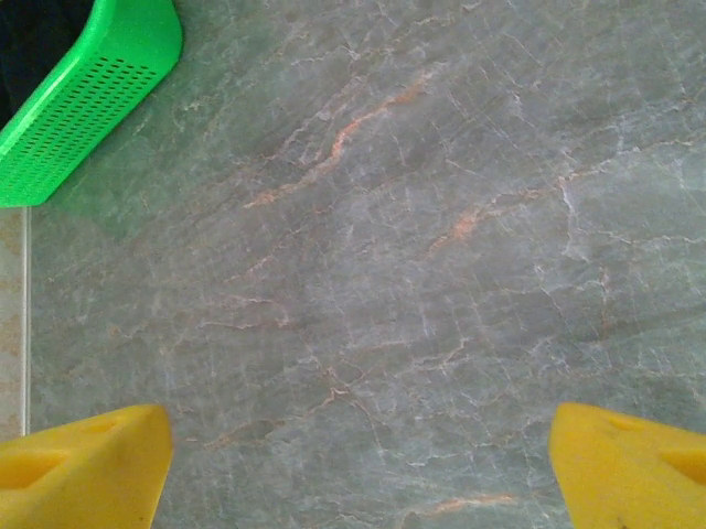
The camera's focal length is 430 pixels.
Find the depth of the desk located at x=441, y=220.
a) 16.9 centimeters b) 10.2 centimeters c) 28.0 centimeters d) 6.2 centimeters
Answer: c)
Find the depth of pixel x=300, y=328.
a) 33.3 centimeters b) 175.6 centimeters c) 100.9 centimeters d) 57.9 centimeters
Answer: a)
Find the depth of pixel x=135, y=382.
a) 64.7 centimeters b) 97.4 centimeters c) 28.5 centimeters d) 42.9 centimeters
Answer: d)
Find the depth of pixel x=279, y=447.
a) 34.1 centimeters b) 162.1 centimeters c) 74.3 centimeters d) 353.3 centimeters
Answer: a)
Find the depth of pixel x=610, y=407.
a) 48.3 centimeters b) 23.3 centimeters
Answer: b)
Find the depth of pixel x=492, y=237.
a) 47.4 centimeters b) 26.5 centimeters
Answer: b)
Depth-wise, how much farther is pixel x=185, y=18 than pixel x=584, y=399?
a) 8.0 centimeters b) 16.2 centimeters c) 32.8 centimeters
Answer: b)
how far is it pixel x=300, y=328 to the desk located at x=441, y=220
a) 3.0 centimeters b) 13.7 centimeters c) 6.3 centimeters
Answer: b)
